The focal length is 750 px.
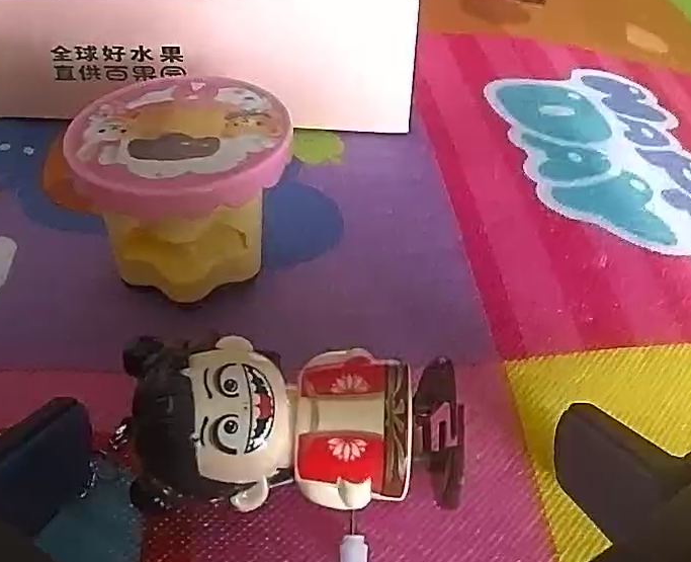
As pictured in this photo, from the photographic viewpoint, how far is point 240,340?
0.419ft

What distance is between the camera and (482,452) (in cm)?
15.8

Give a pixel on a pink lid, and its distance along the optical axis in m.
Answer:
(178, 175), 0.158 m

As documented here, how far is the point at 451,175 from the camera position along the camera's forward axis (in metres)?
0.237

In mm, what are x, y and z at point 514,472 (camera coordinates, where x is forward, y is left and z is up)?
(154, -36, -41)

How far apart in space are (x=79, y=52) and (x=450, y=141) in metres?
0.131

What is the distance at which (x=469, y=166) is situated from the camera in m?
0.241

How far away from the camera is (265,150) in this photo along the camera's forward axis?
0.166 m

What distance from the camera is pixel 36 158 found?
238mm

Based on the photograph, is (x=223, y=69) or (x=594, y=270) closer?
(x=594, y=270)

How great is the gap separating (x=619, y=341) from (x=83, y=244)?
148 mm

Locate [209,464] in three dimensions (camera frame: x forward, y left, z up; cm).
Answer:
(11.8, 2.2, -3.0)

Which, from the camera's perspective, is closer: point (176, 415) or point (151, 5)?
point (176, 415)

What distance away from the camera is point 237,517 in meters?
0.143

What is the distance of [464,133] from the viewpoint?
25.8 cm

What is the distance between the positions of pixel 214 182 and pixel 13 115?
14.1 centimetres

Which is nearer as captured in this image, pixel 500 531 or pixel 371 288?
pixel 500 531
